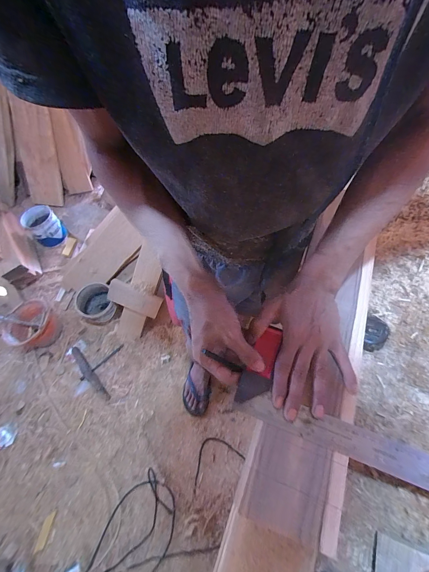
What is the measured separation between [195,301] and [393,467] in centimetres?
30.9

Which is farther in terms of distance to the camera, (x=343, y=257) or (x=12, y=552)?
(x=12, y=552)

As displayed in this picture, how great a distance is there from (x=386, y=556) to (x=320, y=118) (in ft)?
1.614

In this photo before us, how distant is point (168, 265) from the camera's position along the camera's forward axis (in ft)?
1.190

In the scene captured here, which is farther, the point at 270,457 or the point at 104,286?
the point at 104,286

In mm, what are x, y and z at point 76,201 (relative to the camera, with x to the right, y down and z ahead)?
(-924, -568, 1821)

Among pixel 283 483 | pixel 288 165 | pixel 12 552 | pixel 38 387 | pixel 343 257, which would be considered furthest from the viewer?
pixel 38 387

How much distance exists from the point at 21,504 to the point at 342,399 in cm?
133.3

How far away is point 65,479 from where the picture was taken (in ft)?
3.497

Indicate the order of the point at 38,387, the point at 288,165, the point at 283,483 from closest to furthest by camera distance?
the point at 288,165 → the point at 283,483 → the point at 38,387

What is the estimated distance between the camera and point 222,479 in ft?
3.522

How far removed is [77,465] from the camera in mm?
1094

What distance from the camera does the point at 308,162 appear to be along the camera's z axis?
265mm

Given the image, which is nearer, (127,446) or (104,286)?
(127,446)

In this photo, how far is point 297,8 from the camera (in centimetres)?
15.8

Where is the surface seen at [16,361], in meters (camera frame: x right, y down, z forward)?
(-0.999, 0.379, 1.374)

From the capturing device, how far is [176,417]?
1.203 m

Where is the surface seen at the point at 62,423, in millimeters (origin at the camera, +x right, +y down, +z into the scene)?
(-661, 600, 1187)

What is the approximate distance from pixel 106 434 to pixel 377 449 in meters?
1.119

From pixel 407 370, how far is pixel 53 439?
1.329 m

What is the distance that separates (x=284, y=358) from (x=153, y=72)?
338 mm

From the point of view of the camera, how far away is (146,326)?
1.352 meters

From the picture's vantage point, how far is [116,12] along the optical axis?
0.590ft
